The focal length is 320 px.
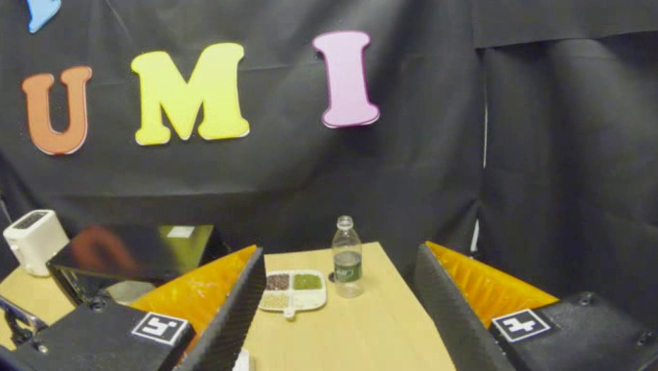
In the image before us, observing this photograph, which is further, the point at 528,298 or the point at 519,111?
the point at 519,111

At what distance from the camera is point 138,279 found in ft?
1.374

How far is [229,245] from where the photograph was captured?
919 millimetres

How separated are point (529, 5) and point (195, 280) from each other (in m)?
0.932

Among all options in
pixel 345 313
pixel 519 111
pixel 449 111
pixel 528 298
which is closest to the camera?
pixel 528 298

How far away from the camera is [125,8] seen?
638mm

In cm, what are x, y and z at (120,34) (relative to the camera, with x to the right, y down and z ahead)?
(-63.3, -46.7, 66.5)

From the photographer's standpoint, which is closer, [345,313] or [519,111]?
[345,313]

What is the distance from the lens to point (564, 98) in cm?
57.2

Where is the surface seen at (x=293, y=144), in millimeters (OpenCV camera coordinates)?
(-99, -128, 856)

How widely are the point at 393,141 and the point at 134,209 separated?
0.835m

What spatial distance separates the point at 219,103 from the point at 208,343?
834 mm

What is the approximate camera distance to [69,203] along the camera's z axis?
793mm

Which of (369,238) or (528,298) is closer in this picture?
(528,298)

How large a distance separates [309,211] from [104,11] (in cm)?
96.8

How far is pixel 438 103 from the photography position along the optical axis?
879 mm

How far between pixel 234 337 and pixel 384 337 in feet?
1.677

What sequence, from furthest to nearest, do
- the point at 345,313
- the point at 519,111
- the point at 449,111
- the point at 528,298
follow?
the point at 449,111 → the point at 519,111 → the point at 345,313 → the point at 528,298

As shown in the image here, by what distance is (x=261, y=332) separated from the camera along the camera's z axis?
549 mm

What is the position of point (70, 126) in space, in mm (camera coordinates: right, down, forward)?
(-835, -162, 726)

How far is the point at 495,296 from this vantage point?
0.326 ft

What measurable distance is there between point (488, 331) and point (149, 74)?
954 mm

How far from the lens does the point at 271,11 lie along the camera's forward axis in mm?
745
